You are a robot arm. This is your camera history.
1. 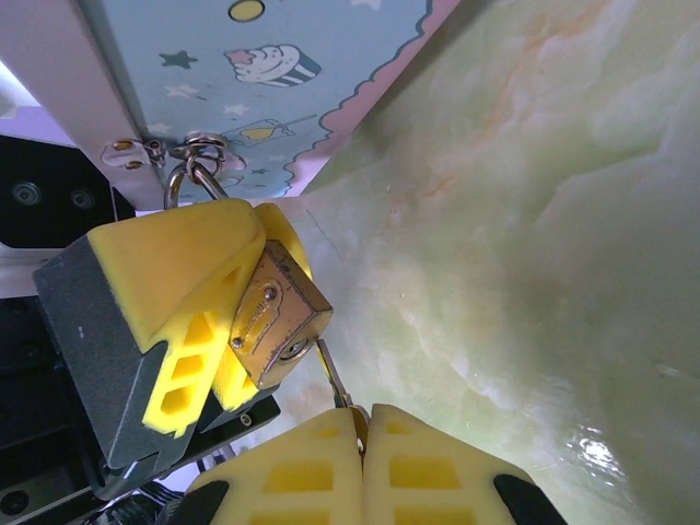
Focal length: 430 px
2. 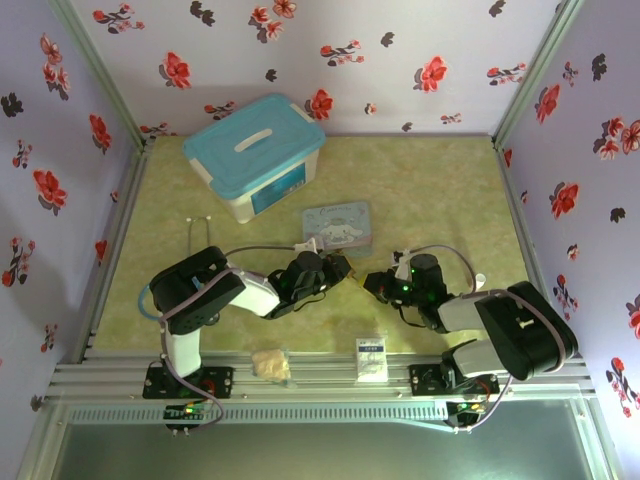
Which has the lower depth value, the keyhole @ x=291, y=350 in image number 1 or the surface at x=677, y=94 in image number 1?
the surface at x=677, y=94 in image number 1

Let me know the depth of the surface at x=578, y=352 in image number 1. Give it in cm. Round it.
9cm

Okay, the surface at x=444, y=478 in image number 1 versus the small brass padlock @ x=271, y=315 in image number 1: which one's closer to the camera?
the surface at x=444, y=478 in image number 1

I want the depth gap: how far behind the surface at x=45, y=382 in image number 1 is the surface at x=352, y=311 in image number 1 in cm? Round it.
5cm

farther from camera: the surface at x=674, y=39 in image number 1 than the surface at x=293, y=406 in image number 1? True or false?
false

